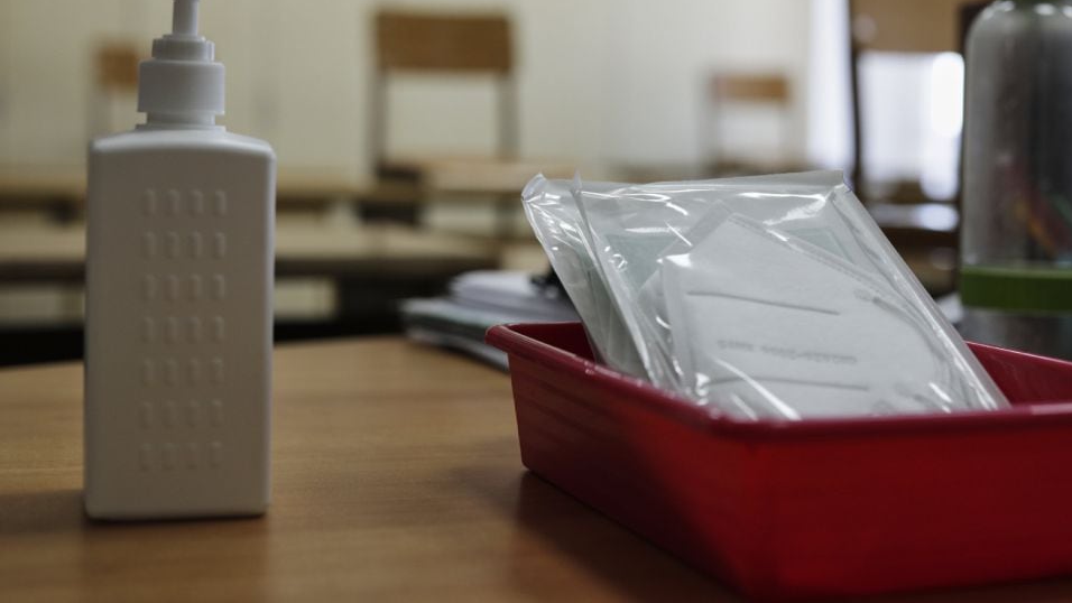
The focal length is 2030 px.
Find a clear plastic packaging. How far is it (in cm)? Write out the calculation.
Pixel: (756, 296)
Endpoints: (527, 212), (1003, 401)
Size in pixels = sqrt((1003 - 527)**2 + (401 - 212)**2) = 512 px
Actual size ~ 17.8 cm
Distance = focal length * actual size / size in pixels = 2030 * 17.8 / 512 = 70.6 cm
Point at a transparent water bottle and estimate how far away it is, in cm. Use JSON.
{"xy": [1032, 166], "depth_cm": 104.8}
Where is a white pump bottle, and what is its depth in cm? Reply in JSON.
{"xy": [182, 279], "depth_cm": 68.4}
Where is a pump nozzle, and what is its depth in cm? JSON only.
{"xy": [184, 48], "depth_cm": 70.8}
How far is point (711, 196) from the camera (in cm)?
76.0
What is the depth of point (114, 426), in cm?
68.3
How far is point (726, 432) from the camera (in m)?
0.615
